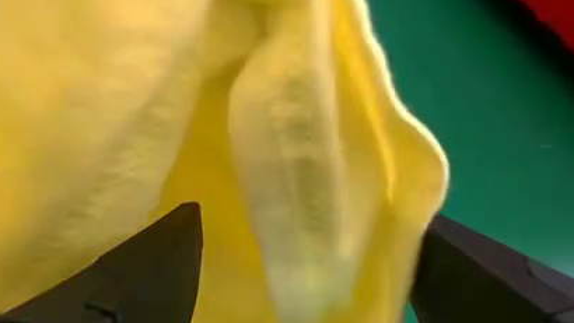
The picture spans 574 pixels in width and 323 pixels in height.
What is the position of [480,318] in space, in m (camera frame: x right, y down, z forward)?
(0.032, 0.026, 0.078)

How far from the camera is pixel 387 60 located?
309mm

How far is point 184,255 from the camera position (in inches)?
3.31

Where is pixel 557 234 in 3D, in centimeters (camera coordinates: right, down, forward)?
(16.4, 4.4, 28.5)

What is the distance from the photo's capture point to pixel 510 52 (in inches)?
15.79

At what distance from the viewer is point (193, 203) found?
0.324ft

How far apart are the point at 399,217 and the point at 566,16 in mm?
383

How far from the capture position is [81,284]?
6.4 cm

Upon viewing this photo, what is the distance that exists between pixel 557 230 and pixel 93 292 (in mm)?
297

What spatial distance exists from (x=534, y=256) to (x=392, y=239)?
20.3 centimetres

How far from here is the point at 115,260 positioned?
72 millimetres

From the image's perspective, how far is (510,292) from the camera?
0.07 metres

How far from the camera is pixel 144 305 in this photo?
0.214 feet

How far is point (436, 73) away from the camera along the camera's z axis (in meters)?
0.33

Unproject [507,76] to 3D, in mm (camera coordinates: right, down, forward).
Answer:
(177, -69, 375)

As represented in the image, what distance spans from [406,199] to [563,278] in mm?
35

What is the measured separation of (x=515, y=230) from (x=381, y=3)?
191 millimetres
